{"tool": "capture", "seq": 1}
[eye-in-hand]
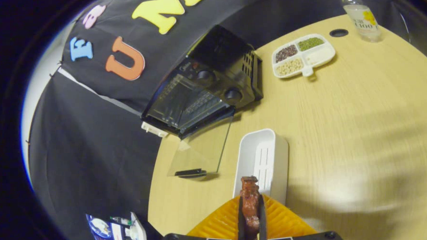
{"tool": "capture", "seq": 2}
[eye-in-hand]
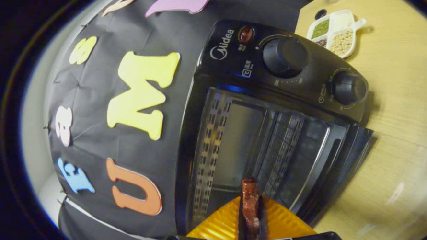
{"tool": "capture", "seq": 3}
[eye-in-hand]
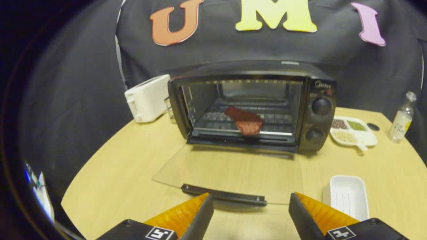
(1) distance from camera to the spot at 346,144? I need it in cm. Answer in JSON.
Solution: {"result_cm": 29.4}
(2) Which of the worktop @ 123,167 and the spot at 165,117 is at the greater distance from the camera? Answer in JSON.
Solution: {"result": "spot at 165,117"}
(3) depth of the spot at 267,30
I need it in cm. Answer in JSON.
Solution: {"result_cm": 55.7}
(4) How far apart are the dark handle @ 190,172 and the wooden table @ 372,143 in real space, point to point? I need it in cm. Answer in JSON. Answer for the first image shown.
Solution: {"result_cm": 39.8}
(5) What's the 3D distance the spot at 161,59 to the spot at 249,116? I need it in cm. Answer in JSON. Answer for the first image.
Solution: {"result_cm": 65.3}
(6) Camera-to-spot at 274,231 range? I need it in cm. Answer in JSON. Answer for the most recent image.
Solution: {"result_cm": 15.9}
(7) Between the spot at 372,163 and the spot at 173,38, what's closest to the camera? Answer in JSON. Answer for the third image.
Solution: {"result": "spot at 372,163"}
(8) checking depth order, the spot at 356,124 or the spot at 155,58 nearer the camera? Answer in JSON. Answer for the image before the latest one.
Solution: {"result": "spot at 356,124"}
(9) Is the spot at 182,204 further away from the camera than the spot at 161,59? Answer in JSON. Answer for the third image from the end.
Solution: {"result": false}
